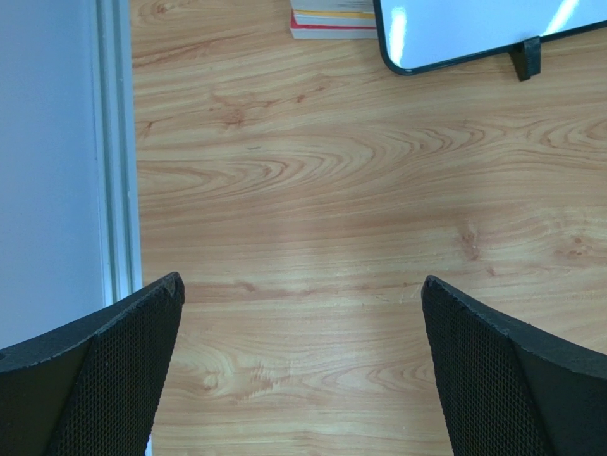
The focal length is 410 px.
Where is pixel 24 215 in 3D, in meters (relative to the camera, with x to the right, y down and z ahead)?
(-0.257, -0.012, 0.376)

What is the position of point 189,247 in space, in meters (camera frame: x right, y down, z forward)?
(-0.115, 0.020, 0.415)

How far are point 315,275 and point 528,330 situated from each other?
30.1 centimetres

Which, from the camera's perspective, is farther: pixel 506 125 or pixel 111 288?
pixel 111 288

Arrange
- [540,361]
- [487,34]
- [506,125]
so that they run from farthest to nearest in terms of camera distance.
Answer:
[506,125] → [487,34] → [540,361]

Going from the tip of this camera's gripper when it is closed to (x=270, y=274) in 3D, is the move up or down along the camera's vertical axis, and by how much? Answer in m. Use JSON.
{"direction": "down", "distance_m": 0.025}

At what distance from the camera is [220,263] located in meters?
0.409

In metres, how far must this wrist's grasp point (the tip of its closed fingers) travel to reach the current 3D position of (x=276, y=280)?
0.253

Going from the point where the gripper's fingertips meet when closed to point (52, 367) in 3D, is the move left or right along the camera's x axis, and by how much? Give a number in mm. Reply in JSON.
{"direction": "left", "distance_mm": 44}

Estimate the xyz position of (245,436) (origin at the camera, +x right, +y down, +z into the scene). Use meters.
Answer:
(-0.056, 0.203, 0.396)

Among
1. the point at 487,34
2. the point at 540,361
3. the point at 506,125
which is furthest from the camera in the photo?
the point at 506,125

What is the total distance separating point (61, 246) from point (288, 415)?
0.283 metres

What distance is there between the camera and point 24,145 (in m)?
0.381

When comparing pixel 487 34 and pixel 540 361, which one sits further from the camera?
pixel 487 34

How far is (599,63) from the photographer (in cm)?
36.3

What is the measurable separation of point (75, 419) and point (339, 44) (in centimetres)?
39.5

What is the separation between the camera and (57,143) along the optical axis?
1.369 ft

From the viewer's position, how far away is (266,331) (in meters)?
0.398

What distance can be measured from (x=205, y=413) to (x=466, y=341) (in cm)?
36.3

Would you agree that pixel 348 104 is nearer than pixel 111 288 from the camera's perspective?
Yes

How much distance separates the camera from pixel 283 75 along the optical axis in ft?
1.338

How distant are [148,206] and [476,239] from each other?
0.323 meters

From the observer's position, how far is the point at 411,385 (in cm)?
37.5

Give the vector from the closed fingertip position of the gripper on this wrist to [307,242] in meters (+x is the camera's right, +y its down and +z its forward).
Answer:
(0.005, -0.007, 0.247)

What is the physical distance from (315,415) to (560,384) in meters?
0.354

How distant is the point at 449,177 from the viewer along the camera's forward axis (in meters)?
0.379

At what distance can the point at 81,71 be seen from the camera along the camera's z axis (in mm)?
449
